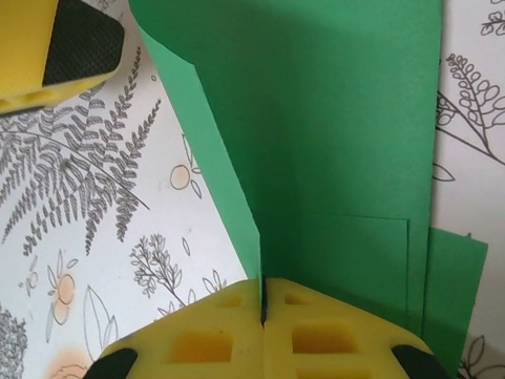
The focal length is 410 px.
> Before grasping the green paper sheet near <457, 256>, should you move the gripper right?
yes
